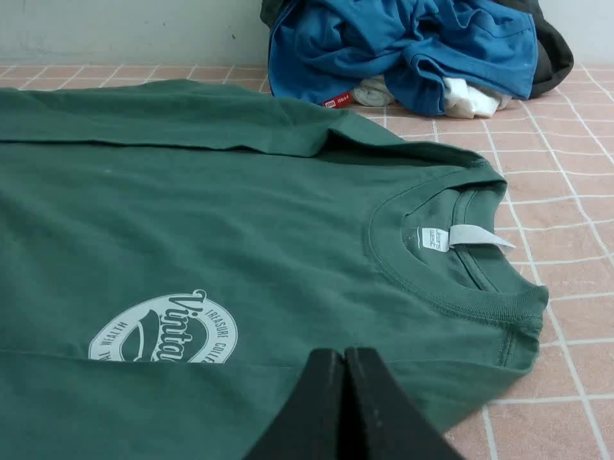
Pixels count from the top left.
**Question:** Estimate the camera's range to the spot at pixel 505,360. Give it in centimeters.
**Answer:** It's 31.3 centimeters away.

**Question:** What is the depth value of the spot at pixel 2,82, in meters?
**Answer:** Maybe 0.746 meters.

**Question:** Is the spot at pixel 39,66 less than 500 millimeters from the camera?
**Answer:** no

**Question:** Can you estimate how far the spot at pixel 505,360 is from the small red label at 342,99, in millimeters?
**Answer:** About 362 millimeters, straight-line.

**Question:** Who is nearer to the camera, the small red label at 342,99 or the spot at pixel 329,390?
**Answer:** The spot at pixel 329,390 is the nearer one.

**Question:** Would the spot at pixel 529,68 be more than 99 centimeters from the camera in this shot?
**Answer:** no

